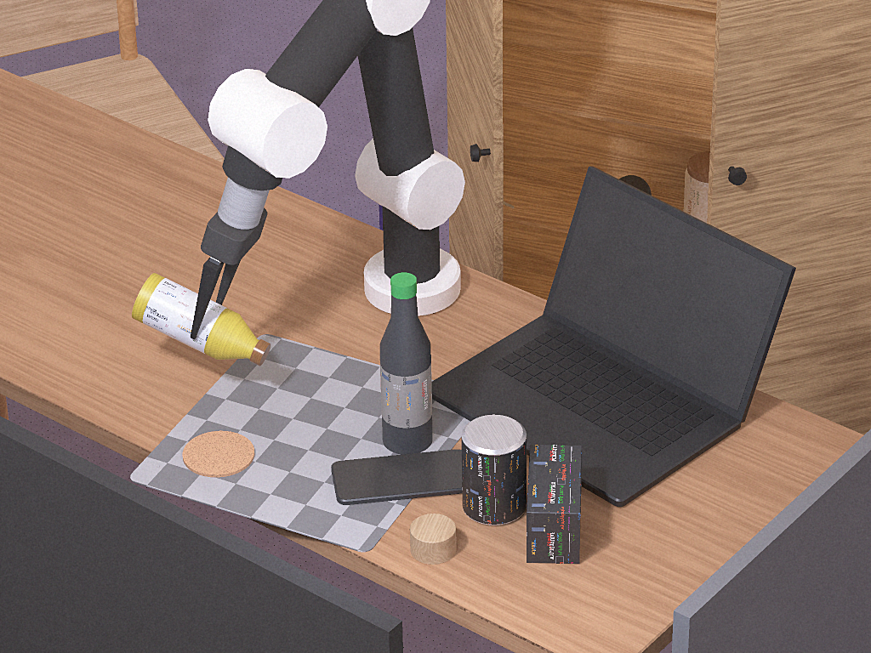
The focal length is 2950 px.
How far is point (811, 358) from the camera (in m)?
4.603
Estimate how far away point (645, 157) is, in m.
4.900
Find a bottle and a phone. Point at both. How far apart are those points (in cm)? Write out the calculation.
Bottle: at (214, 330), depth: about 352.6 cm
Phone: at (397, 477), depth: about 345.6 cm
Offset across the image: about 27.9 cm
Depth offset = 352.6 - 345.6 = 7.0 cm
Total distance = sqrt(offset across the image^2 + depth offset^2) = sqrt(27.9^2 + 7.0^2) = 28.8 cm
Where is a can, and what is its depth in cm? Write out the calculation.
Position in the image: (493, 469)
Opposite edges: (493, 415), (493, 525)
Apparent size = 525 - 415 = 110 px
Real size: about 12.6 cm
Depth = focal length * real size / apparent size = 2950 * 12.6 / 110 = 337.9 cm
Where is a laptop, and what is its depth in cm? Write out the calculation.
Position in the image: (633, 342)
Opposite edges: (562, 444), (695, 218)
Apparent size = sqrt((695 - 562)^2 + (444 - 218)^2) = 262 px
Real size: about 32.1 cm
Depth = focal length * real size / apparent size = 2950 * 32.1 / 262 = 361.4 cm
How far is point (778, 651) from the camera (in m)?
3.248
